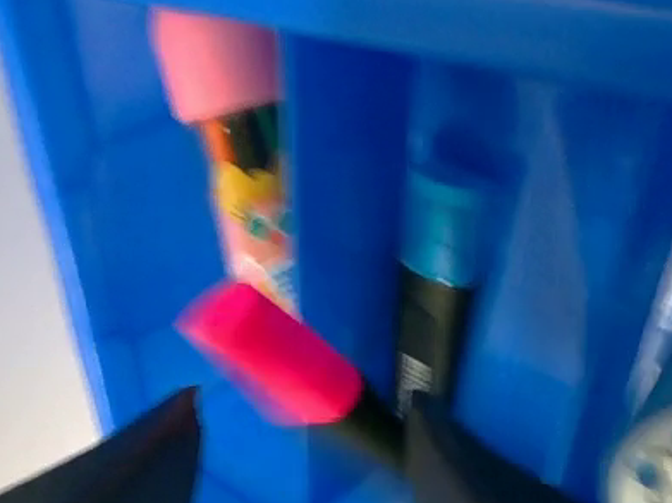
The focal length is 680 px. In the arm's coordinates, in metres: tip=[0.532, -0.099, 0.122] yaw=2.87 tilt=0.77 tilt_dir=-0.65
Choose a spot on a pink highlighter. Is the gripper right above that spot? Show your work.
Pink highlighter: pixel (219, 64)
Where the gripper would land: (514, 256)
Offset right in the image ≈ -0.080 m
Offset up in the image ≈ 0.050 m
Image right, in the arm's axes = (cos(yaw), sin(yaw)) = (cos(2.87), sin(2.87)) = (-0.963, 0.268)
Image up, in the arm's axes = (-sin(yaw), cos(yaw)) = (-0.268, -0.963)
Move = offset right × image right + offset up × image up = -0.080 × (-0.963, 0.268) + 0.050 × (-0.268, -0.963) = (0.064, -0.070) m
New position = tip + move = (0.532, -0.099) + (0.064, -0.070) = (0.596, -0.169) m
Distance to move = √(0.064² + (-0.070)²) = 0.095 m
Lined up (within 0.02 m)? 0.095 ≥ 0.02, so no
